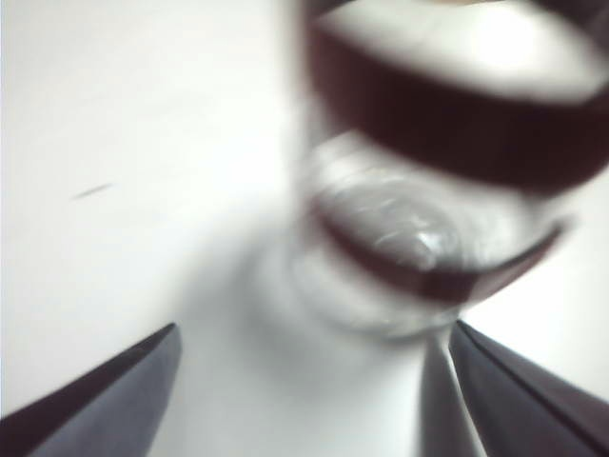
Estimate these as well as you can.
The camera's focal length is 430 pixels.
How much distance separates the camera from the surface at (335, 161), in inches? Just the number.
6
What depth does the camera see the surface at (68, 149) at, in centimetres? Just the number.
15
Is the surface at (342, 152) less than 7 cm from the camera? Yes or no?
No
